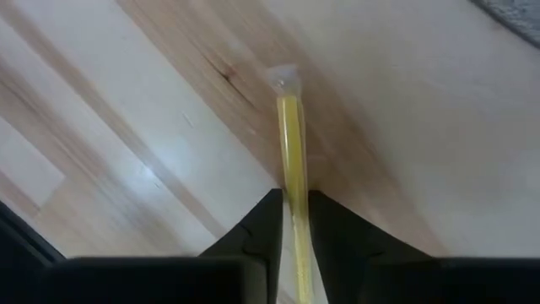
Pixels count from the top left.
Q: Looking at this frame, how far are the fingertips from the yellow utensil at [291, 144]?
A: 0.032 m
